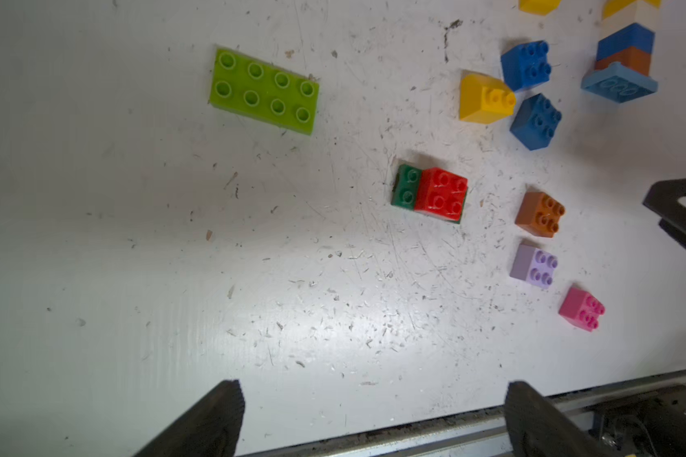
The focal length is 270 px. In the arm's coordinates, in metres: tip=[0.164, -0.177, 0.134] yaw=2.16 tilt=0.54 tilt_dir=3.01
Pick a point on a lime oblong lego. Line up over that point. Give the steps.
Lime oblong lego: at (263, 91)
Where the gripper would land: (315, 300)
Error right in the picture ≈ -0.033 m
Error up in the picture ≈ 0.135 m
Picture right, in the arm's axes = (cos(yaw), sin(yaw)) = (cos(2.16), sin(2.16)) = (-0.556, 0.831)
Picture up, in the arm's axes = (-sin(yaw), cos(yaw)) = (-0.831, -0.556)
Move = error right × picture right + error up × picture up = -0.033 × (-0.556, 0.831) + 0.135 × (-0.831, -0.556) = (-0.094, -0.102) m
Goal = tip + move = (0.164, -0.177) + (-0.094, -0.102) = (0.070, -0.279) m
Distance to move = √((-0.094)² + (-0.102)²) = 0.139 m
Lined up before moving (within 0.02 m)? 0.139 ≥ 0.02, so no
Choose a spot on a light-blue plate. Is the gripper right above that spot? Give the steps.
Light-blue plate: at (620, 84)
Where the gripper would land: (315, 300)
Error right in the picture ≈ 0.293 m
Error up in the picture ≈ 0.179 m
Picture right, in the arm's axes = (cos(yaw), sin(yaw)) = (cos(2.16), sin(2.16)) = (-0.556, 0.831)
Picture up, in the arm's axes = (-sin(yaw), cos(yaw)) = (-0.831, -0.556)
Move = error right × picture right + error up × picture up = 0.293 × (-0.556, 0.831) + 0.179 × (-0.831, -0.556) = (-0.312, 0.144) m
Goal = tip + move = (0.164, -0.177) + (-0.312, 0.144) = (-0.148, -0.033) m
Distance to move = √((-0.312)² + 0.144²) = 0.344 m
Lined up (within 0.02 m)? 0.344 ≥ 0.02, so no
